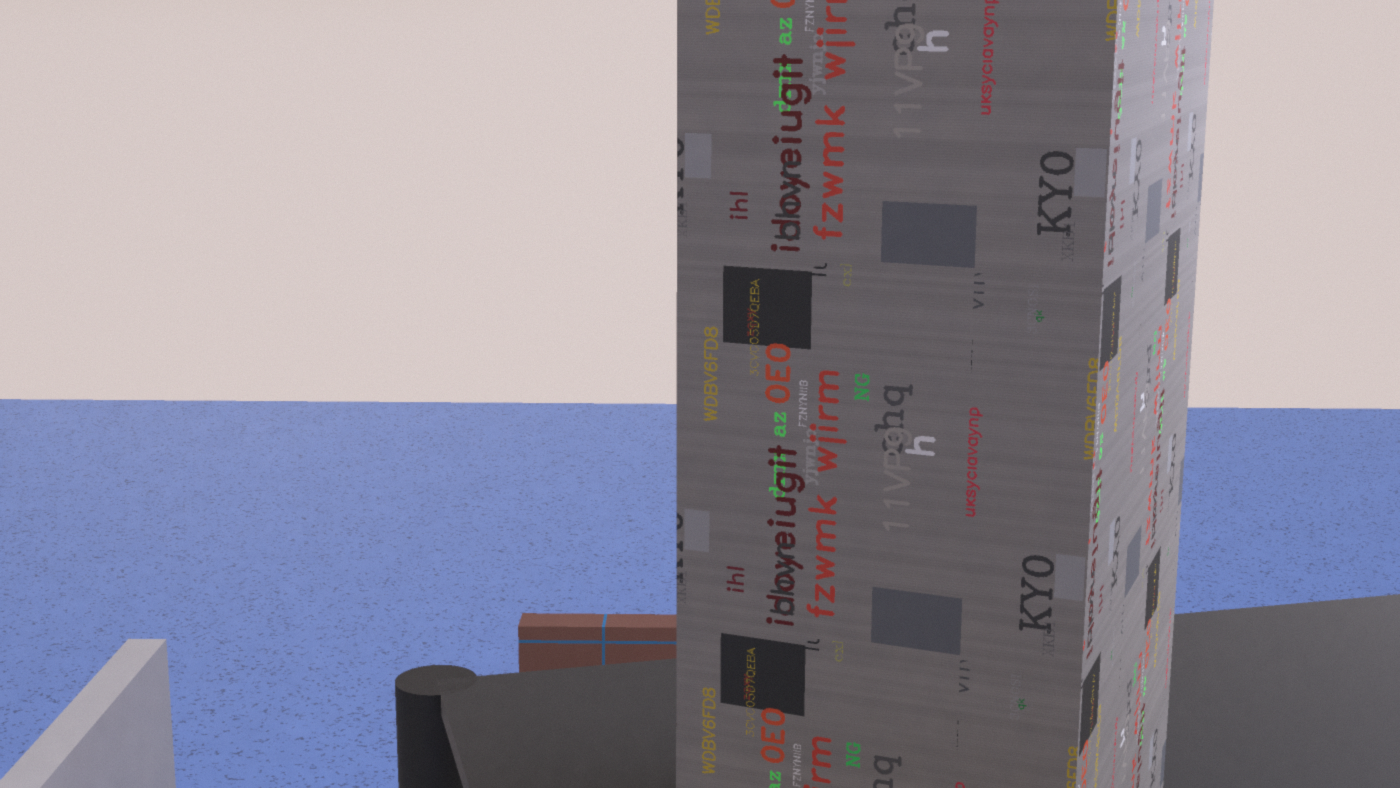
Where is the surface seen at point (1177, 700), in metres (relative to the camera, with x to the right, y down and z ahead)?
(0.112, 0.072, 0.427)

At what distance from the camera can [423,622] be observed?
316.9 centimetres

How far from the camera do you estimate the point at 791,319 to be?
276 millimetres

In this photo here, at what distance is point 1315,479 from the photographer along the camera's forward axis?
4.103 metres

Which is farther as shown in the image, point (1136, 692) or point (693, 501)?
point (1136, 692)

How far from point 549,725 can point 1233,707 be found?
0.518 ft

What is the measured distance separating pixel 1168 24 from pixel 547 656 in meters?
0.694

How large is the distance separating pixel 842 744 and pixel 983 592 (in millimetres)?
35

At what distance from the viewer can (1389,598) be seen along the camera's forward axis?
0.499 metres

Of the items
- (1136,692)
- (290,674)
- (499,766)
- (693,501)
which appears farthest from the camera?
(290,674)

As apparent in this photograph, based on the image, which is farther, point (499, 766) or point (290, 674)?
point (290, 674)

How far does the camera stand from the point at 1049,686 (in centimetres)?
27.2

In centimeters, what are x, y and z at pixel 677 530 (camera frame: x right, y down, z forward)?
(-0.4, 2.2, 29.1)

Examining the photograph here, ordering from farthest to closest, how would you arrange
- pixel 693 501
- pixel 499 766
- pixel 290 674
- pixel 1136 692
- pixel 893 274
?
1. pixel 290 674
2. pixel 499 766
3. pixel 1136 692
4. pixel 693 501
5. pixel 893 274

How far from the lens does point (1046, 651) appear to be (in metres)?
0.271

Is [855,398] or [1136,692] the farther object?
[1136,692]

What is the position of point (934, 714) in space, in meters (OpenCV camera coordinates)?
(0.036, 0.049, 0.280)

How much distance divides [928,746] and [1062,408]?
0.058 m

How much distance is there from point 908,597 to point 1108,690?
0.042m

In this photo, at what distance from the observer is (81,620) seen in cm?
317.2

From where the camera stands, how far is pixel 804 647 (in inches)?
11.26

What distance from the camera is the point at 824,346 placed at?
27.5 cm

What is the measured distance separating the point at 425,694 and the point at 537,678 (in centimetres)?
2.7
